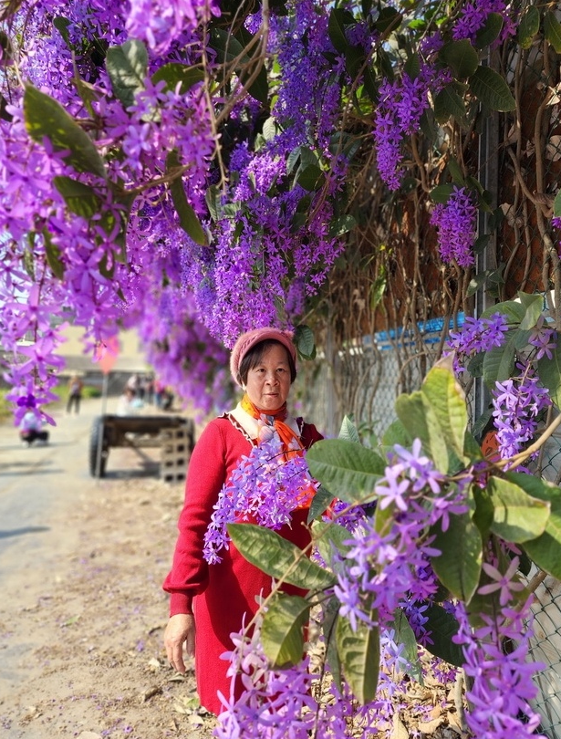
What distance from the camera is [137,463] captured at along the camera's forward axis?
9745mm

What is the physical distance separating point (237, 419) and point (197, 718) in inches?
51.7

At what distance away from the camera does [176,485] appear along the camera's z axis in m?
7.44

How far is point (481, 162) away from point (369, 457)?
4.35 ft

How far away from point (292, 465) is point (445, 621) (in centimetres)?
49

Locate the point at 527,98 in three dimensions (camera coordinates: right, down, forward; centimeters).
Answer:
(75, -82, 178)

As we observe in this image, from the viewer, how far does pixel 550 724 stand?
1.74 meters

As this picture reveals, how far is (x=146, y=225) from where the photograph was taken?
4.80 feet

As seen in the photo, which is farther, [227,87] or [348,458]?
[227,87]

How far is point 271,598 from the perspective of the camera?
1011 mm

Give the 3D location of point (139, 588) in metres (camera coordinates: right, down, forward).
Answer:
(-0.90, 1.40, 3.75)

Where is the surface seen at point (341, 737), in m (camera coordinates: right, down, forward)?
(0.11, 0.68, 1.08)

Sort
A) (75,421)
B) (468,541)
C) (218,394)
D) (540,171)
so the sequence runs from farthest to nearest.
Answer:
(75,421) → (218,394) → (540,171) → (468,541)

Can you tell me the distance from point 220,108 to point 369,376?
2.05 meters

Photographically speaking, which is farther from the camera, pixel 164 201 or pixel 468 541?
pixel 164 201

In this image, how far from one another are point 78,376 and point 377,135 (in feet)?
74.1

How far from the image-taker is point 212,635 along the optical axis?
1.68 meters

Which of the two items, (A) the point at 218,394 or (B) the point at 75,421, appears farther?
(B) the point at 75,421

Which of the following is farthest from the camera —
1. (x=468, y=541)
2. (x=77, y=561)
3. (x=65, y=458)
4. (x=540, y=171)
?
(x=65, y=458)

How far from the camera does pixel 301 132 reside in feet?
6.04

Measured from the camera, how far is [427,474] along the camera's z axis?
34.3 inches

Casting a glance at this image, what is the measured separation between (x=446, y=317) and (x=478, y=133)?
61 cm

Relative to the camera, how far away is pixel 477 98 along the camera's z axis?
65.1 inches
